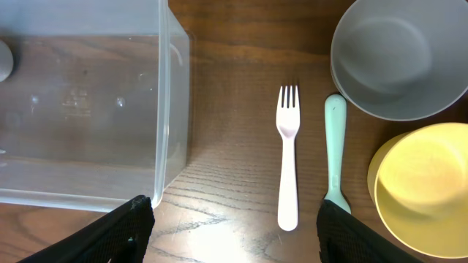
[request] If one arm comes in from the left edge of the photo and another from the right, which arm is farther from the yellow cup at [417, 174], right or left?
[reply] Left
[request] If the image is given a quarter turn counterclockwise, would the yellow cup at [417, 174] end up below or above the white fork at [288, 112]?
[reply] Above
